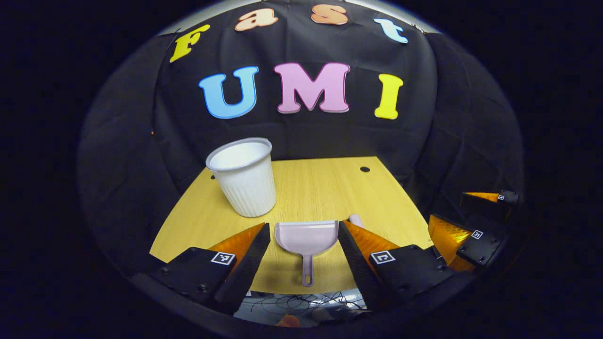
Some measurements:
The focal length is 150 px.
Question: I'd like to know which is nearer the camera: the spot at (223,249) or the spot at (386,260).
Answer: spot at (386,260)

Question: For this image, determine the depth of the spot at (230,266). [millimeters]
Answer: 63

Question: Estimate the camera's range to the spot at (387,263). [millimeters]
Answer: 56

Question: dist the spot at (386,260) to the spot at (230,266) in millimeters?
Answer: 88

